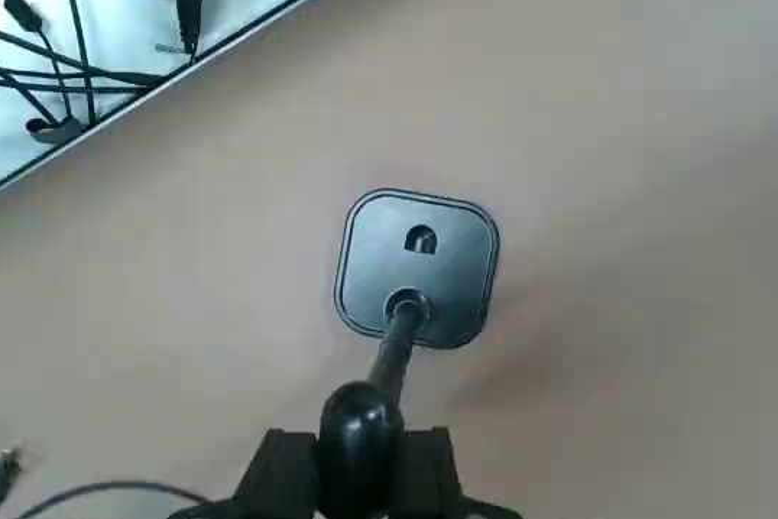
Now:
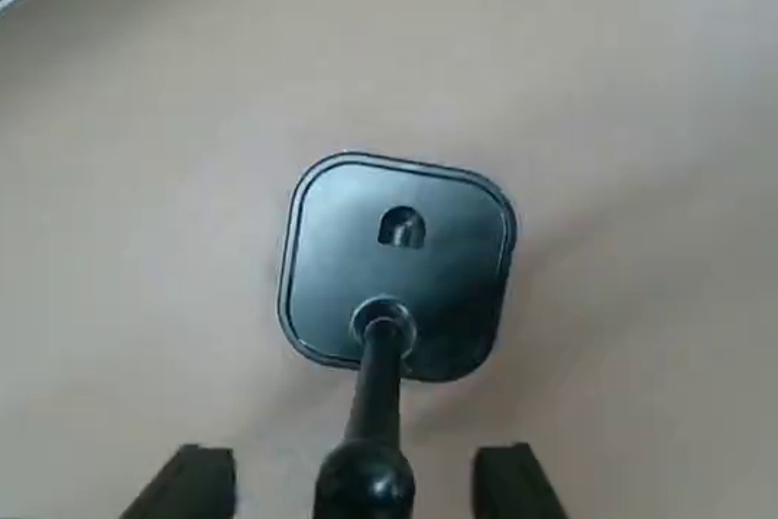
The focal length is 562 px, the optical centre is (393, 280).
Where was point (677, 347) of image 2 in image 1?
[619, 328]
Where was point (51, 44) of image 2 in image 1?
[187, 115]
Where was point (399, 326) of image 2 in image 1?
[419, 306]
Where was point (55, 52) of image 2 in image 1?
[189, 120]
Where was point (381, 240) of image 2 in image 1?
[406, 248]
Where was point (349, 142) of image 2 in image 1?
[386, 183]
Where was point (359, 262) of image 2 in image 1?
[391, 263]
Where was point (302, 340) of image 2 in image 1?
[351, 317]
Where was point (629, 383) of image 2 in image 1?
[584, 354]
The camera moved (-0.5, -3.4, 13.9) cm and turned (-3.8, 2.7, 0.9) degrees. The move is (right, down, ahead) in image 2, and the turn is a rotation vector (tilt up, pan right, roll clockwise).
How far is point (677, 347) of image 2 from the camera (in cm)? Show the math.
Same point in image 1: (619, 328)
Lens distortion: small
With the camera's turn undone = (619, 328) rotated by (3.8, -2.7, -0.9) degrees = (589, 287)
Shift in x = 589 - 677 = -88 px
Pixels from centre = 589 - 393 = 196 px
Depth = (focal length · move right - pixels from centre · move ahead) / shift = (562 · (-0.5) - 196 · 13.9) / (-88) = (-281 - 2724.4) / (-88) = -3005.4 / (-88) = 34.2 cm
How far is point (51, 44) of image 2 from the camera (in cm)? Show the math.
Same point in image 1: (187, 115)
Lens distortion: small
With the camera's turn undone = (187, 115) rotated by (3.8, -2.7, -0.9) degrees = (148, 74)
Shift in x = 148 - 51 = 97 px
Pixels from centre = 148 - 393 = -245 px
Depth = (focal length · move right - pixels from centre · move ahead) / shift = (562 · (-0.5) - (-245) · 13.9) / 97 = (-281 - (-3405.5)) / 97 = 3124.5 / 97 = 32.2 cm
